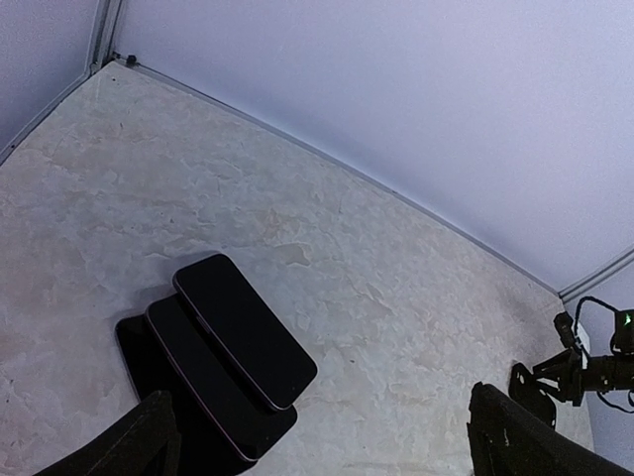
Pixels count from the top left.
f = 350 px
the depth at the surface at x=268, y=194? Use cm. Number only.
41.5
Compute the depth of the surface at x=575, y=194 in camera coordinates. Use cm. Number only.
56.2
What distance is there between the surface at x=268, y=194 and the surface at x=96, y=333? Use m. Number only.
0.252
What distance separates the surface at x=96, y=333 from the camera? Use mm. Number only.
231
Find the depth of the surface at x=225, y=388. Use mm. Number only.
251
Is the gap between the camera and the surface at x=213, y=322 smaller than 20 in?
yep
